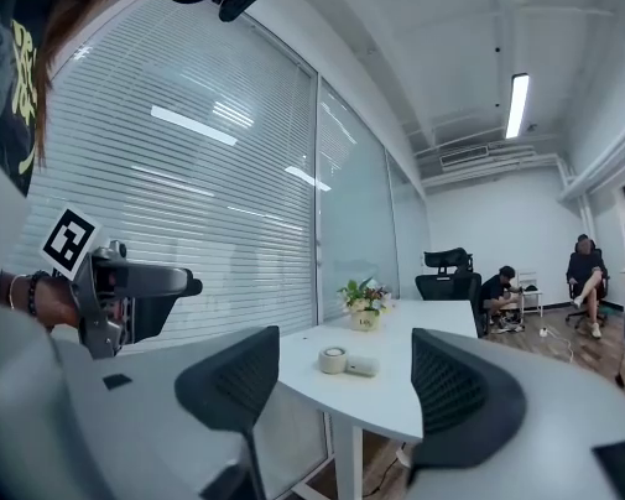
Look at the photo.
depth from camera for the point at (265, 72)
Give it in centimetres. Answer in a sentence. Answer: Relative to the camera, the point at (265, 72) sits at a depth of 72 centimeters.
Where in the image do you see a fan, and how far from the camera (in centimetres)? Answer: (345, 362), 38 centimeters
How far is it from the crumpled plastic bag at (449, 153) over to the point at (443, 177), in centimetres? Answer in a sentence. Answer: I don't see any crumpled plastic bag in this image.
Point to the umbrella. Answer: I can't tell, because I don't see any umbrella.
